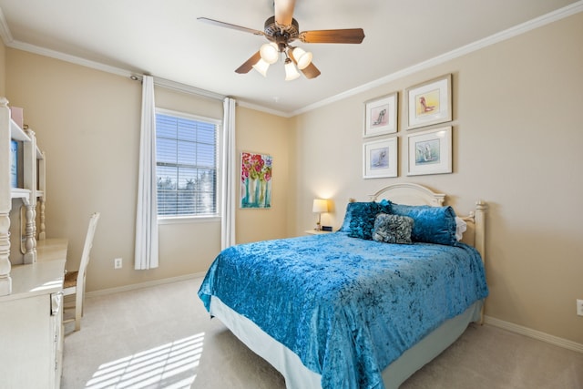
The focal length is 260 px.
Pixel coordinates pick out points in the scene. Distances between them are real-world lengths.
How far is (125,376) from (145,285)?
1.89m

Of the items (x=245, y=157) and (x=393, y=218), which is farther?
(x=245, y=157)

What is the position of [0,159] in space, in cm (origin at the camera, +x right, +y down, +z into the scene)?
(-128, -15, 115)

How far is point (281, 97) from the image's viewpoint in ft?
13.6

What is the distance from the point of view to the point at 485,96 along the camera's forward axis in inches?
103

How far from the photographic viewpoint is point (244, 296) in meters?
1.91

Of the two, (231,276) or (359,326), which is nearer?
(359,326)

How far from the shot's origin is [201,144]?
4.02 metres

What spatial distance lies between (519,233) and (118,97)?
182 inches

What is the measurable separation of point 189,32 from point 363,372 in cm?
299

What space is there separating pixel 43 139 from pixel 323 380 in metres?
3.57

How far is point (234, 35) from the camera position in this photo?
253 centimetres

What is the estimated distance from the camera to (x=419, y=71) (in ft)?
10.2

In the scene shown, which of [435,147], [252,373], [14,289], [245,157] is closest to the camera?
[14,289]

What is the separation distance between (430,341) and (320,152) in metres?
3.10

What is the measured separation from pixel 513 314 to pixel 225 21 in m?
3.76

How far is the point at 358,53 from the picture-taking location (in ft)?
9.35

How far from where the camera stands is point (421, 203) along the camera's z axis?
9.98ft

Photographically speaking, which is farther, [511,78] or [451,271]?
[511,78]

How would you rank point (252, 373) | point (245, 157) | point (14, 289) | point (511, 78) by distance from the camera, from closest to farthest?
1. point (14, 289)
2. point (252, 373)
3. point (511, 78)
4. point (245, 157)

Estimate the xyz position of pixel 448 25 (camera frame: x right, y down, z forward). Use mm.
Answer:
(1431, -1535, 2389)

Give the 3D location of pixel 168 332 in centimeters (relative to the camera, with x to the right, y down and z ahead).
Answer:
(-108, 122, 232)

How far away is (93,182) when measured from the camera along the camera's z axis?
3104 millimetres
